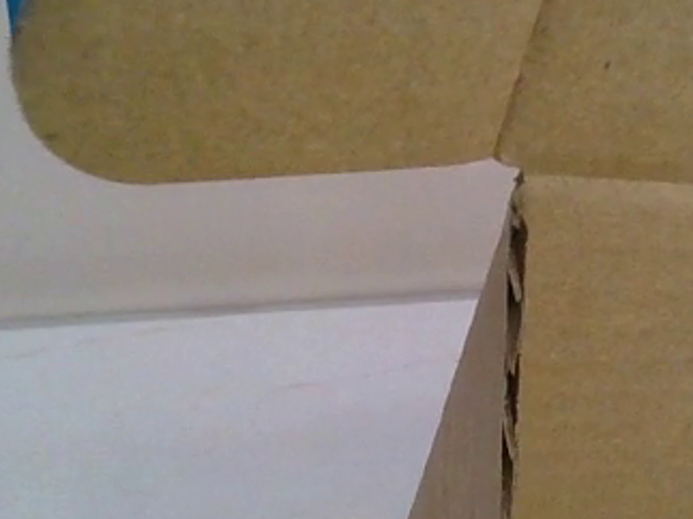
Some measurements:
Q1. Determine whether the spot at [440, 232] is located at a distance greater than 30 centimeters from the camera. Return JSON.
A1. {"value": true}

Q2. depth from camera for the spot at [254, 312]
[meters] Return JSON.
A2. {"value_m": 0.498}

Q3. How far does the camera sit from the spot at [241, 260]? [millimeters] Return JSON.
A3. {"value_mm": 499}

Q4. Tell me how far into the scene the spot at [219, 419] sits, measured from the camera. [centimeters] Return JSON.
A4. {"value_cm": 39.1}

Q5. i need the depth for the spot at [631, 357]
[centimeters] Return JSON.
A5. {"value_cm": 11.0}

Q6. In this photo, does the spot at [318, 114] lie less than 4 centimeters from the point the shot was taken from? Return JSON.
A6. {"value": false}

